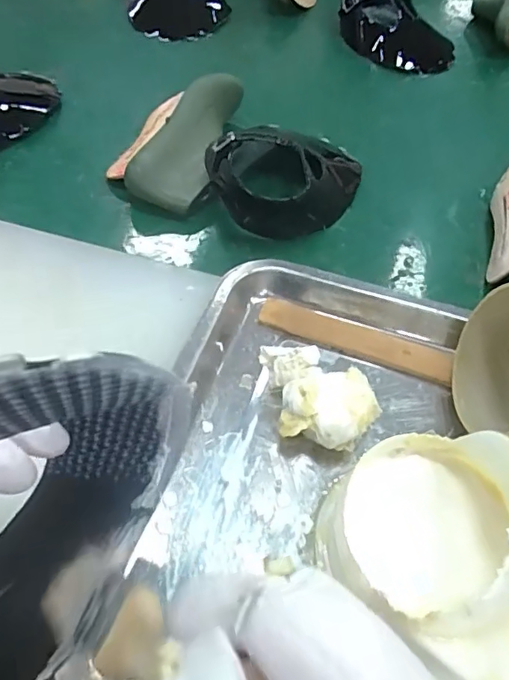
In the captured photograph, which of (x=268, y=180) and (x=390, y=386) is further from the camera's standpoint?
(x=268, y=180)

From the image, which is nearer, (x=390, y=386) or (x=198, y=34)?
(x=390, y=386)

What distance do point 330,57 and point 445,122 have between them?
19.1 cm

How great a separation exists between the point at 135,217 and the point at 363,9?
448mm

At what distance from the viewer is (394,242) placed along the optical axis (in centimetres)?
51.1

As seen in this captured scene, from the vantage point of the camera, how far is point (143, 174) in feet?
1.648

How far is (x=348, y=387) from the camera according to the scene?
1.058 ft

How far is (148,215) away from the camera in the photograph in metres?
0.521

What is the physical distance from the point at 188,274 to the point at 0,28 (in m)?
0.767

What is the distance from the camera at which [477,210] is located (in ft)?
1.750

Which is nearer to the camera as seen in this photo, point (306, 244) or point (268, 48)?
point (306, 244)

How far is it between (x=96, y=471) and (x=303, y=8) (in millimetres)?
754

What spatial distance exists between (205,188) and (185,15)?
363mm

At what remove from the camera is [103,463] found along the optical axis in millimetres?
231

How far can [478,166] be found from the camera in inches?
22.28

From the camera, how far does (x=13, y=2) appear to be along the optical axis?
2.779ft

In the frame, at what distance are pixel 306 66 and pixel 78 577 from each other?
2.228 ft

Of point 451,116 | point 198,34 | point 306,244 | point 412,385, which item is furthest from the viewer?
point 198,34

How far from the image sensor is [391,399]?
0.351 metres

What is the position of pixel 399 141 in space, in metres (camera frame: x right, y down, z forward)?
(0.163, -0.223, 0.590)

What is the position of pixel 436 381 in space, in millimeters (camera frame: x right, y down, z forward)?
(120, 27, 357)

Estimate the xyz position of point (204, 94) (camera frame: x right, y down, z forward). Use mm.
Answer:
(-50, -244, 529)

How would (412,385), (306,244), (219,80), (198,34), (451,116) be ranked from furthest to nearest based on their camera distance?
(198,34) → (451,116) → (219,80) → (306,244) → (412,385)
